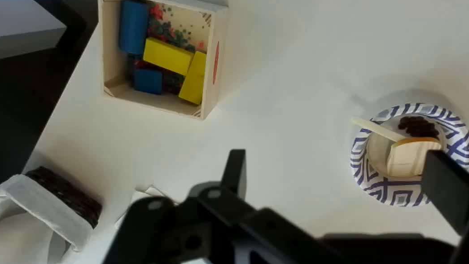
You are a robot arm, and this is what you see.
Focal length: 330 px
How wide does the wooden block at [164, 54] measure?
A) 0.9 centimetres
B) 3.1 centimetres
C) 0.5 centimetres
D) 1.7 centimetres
B)
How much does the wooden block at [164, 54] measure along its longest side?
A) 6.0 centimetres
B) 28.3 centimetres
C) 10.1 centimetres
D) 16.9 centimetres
A)
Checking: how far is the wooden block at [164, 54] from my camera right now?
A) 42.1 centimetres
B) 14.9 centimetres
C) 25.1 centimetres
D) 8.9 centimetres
A)
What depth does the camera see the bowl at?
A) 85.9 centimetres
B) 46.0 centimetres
B)
